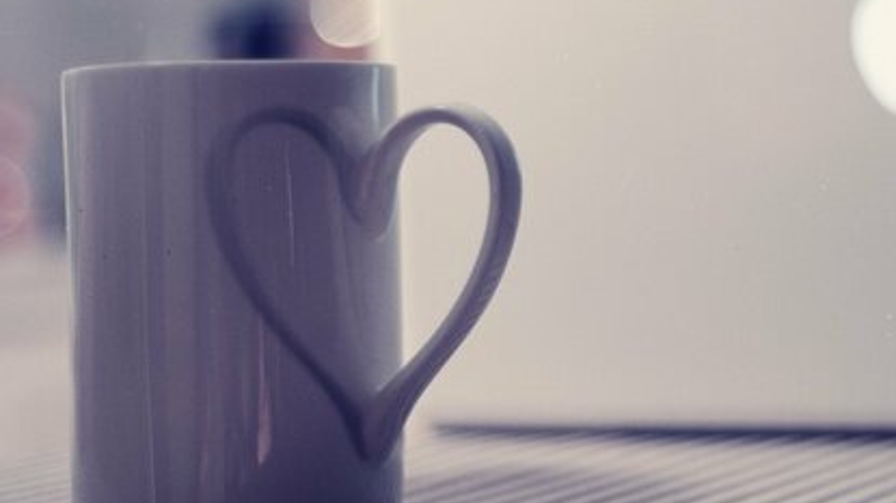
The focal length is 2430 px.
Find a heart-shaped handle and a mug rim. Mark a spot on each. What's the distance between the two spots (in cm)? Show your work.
Heart-shaped handle: at (376, 214), depth ≈ 55.8 cm
Mug rim: at (221, 63), depth ≈ 53.8 cm
Offset in the image plane ≈ 4.7 cm
Depth offset = 55.8 − 53.8 = 2.0 cm
Straight-line distance = √(offset in the image plane² + depth offset²) = √(4.7² + 2.0²) = 5.1 cm
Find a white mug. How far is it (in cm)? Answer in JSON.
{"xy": [249, 303], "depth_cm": 53.9}
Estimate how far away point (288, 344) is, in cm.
54.3
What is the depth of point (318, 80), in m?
0.544
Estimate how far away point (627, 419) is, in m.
0.693
